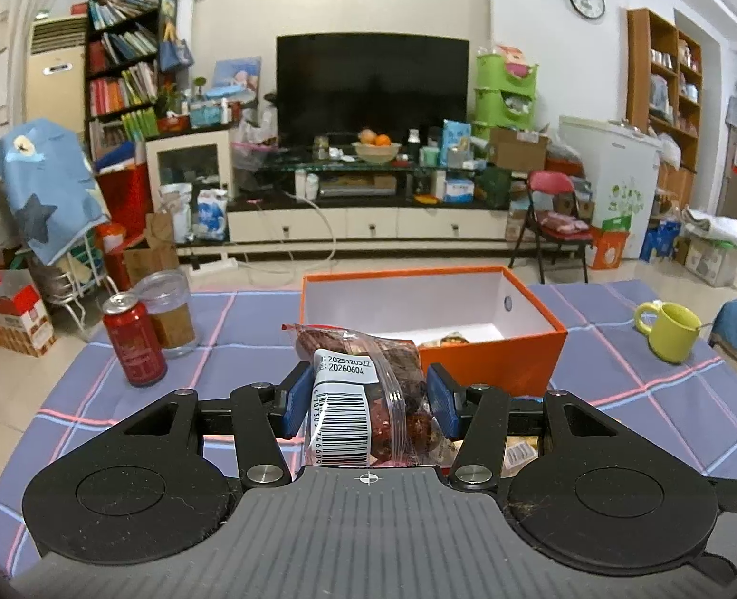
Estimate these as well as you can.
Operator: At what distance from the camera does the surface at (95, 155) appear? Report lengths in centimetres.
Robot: The range from the camera to the surface at (95, 155) is 159.4 cm.
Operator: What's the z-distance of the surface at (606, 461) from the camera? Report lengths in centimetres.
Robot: The surface at (606, 461) lies at roughly 5.6 cm from the camera.
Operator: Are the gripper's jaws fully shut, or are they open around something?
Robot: Open around a packaged item
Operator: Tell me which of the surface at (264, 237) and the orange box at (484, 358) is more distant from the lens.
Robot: Of the surface at (264, 237) and the orange box at (484, 358), the more remote from the camera is the surface at (264, 237).
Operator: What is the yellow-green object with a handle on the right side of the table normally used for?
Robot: It is a mug used for drinking beverages.
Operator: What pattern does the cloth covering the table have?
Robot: Plaid with crossing stripes
